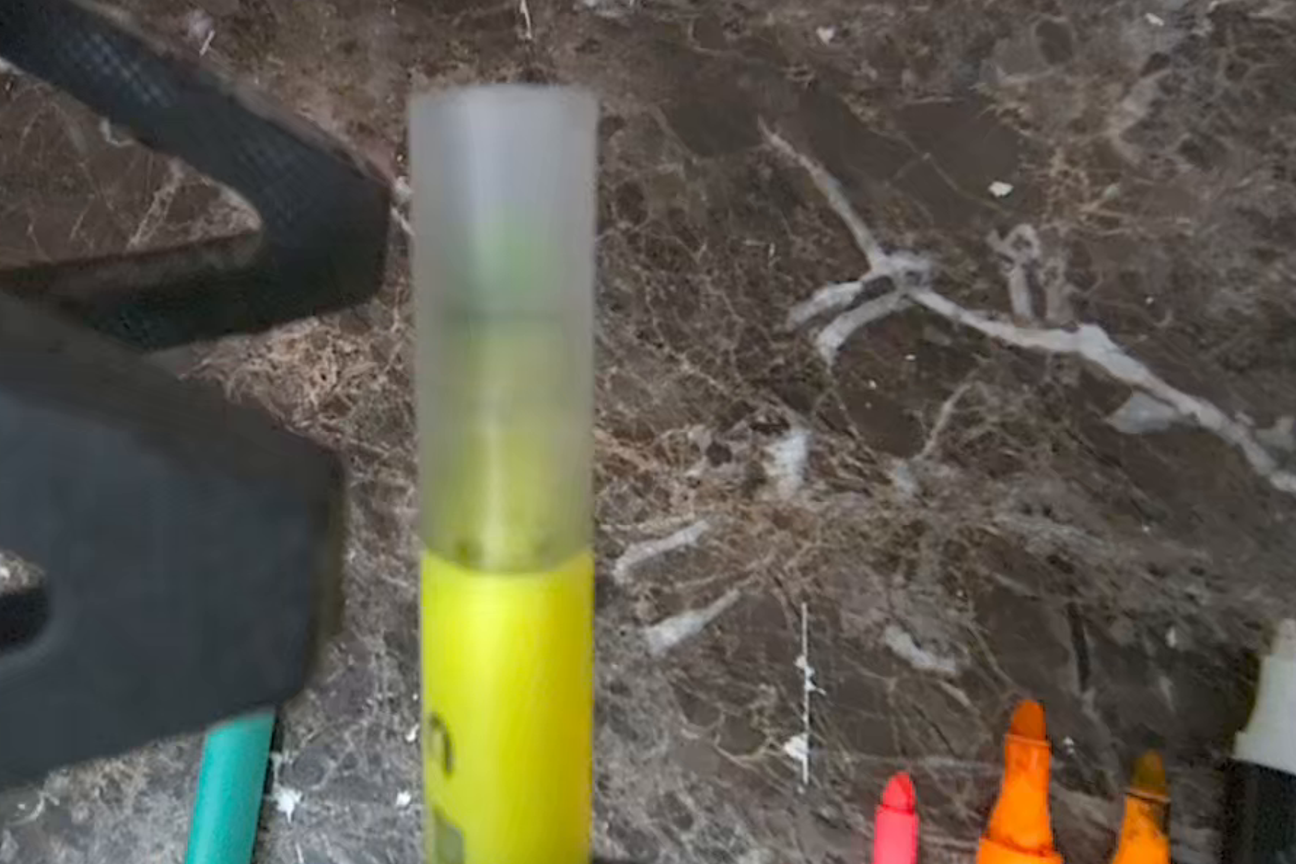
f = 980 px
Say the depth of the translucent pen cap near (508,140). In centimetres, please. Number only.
7.3

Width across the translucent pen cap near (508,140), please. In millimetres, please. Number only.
14

